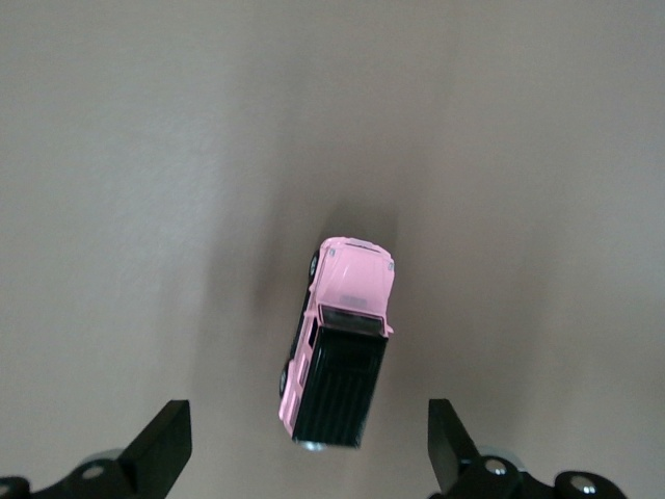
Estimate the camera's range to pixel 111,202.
241mm
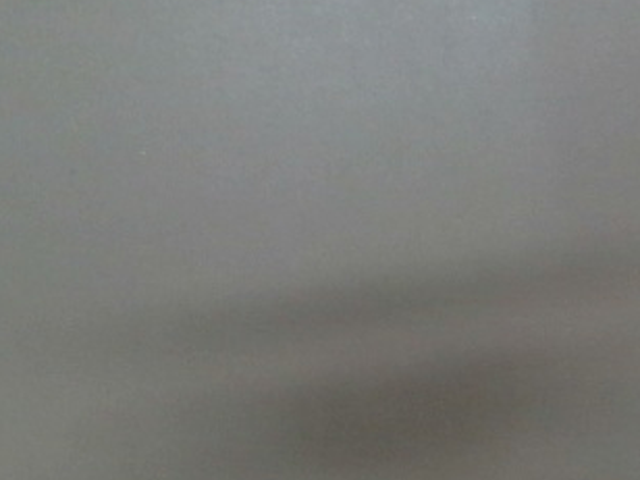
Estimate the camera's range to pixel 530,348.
549mm
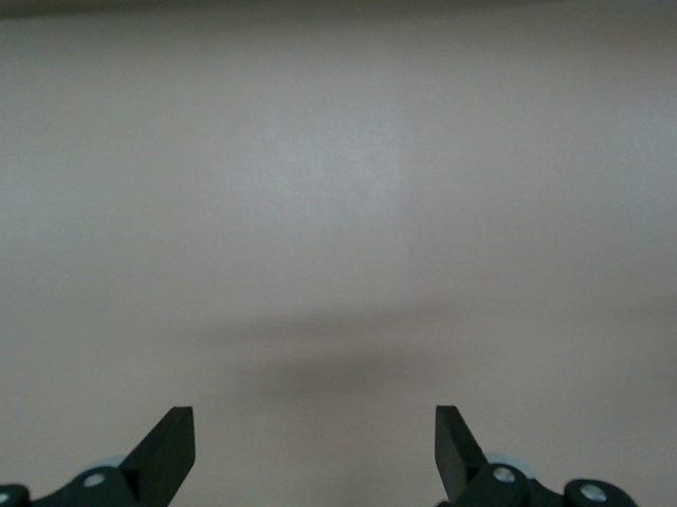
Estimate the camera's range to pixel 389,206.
597mm
